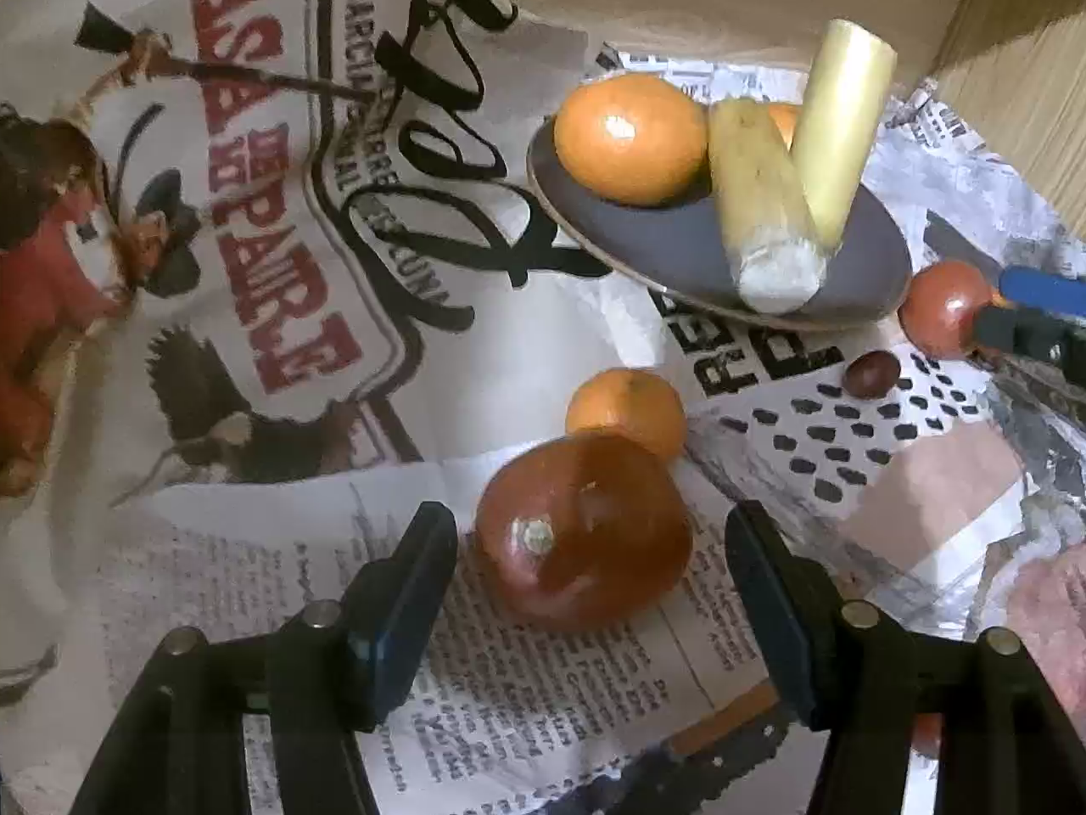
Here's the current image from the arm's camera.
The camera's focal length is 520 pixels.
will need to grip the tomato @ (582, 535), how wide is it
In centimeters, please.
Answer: Approximately 4.8cm.
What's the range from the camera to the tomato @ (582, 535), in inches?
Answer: Approximately 4.1in.
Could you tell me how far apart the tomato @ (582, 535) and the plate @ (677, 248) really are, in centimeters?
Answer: Approximately 14.5cm.
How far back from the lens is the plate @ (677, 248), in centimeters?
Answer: Approximately 21.3cm.
